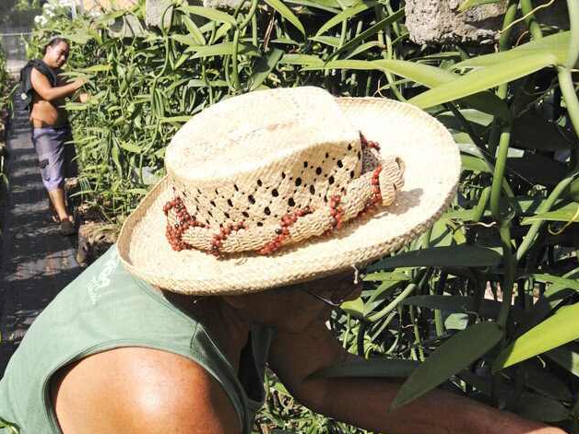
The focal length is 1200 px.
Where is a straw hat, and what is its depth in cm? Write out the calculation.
Position in the image: (288, 193)
Edges: (118, 240), (454, 146)
Size in pixels = sqrt((454 - 118)^2 + (240 - 146)^2) = 349 px
Actual size ≈ 34.3 cm
Depth = focal length * actual size / size in pixels = 1200 * 34.3 / 349 = 117.9 cm
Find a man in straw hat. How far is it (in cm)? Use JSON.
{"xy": [196, 386], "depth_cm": 121.5}
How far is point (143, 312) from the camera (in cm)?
126.7
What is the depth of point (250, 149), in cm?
115.0
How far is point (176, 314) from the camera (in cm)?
126.4
